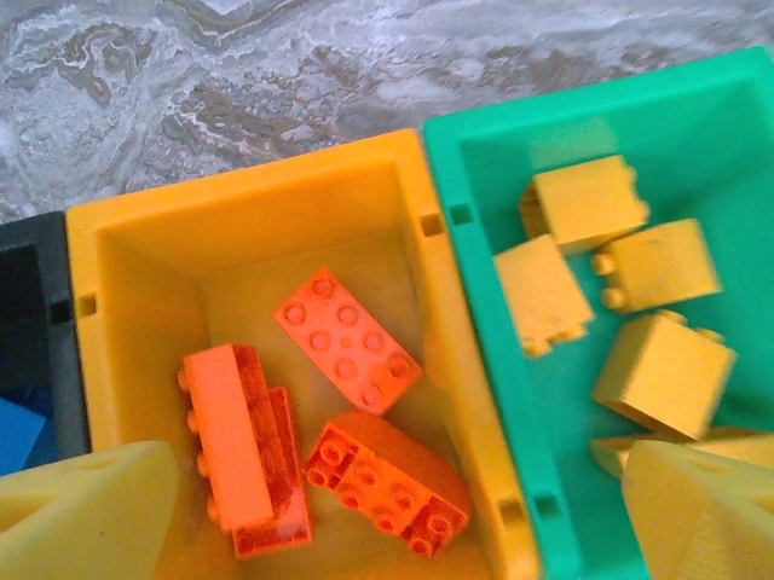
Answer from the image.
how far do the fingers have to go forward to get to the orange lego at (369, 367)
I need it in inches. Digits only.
4

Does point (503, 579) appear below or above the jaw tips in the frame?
below

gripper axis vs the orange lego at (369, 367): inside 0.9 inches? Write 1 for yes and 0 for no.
0

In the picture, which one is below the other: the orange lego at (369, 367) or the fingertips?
the fingertips

